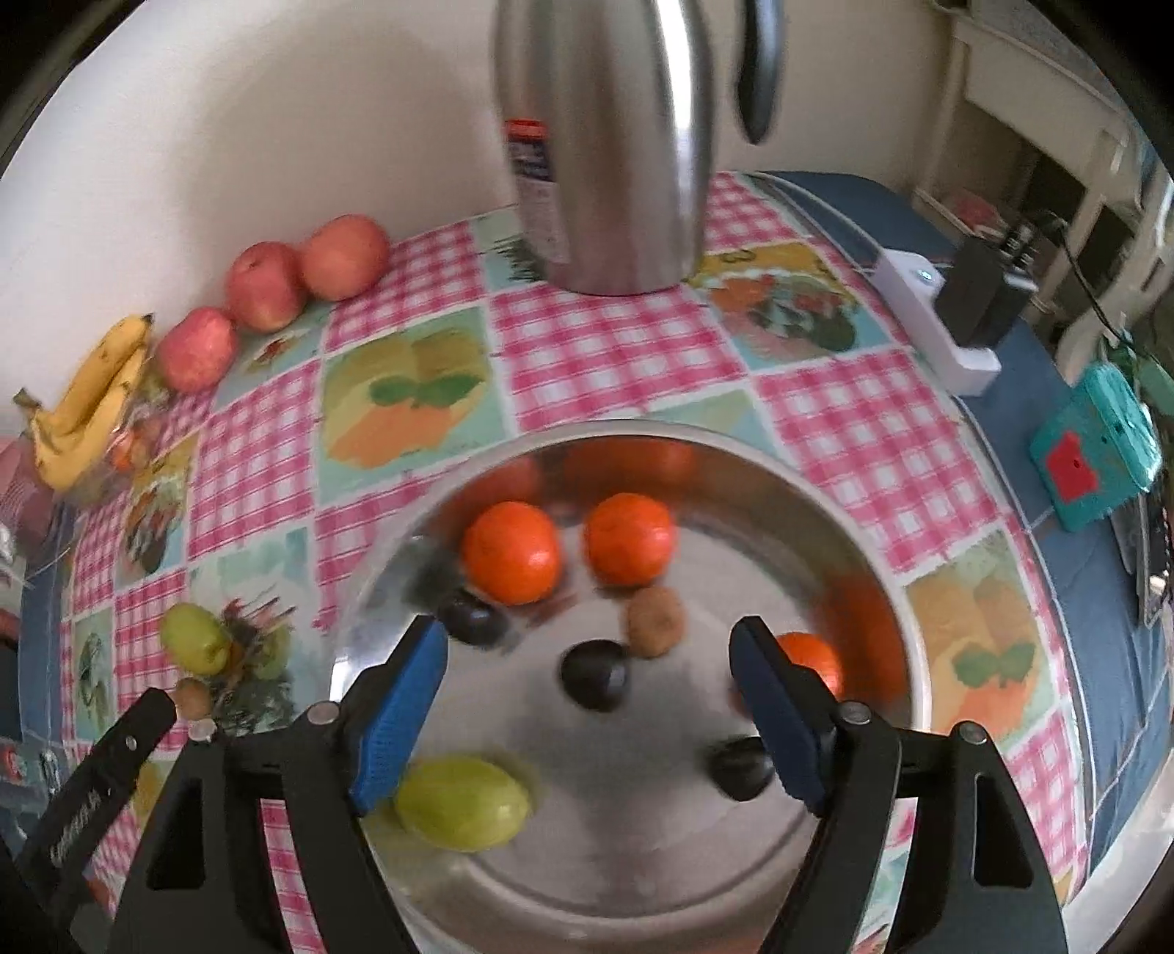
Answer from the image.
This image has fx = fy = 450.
An arrow drawn on the photo from the brown fruit at (655, 621) to the green fruit at (463, 804) points which way horizontally, left or right?
Answer:
left
Is it accurate to tell a viewer of this photo that the brown fruit at (655, 621) sits on the left side of the green fruit at (463, 804)?
Answer:
no
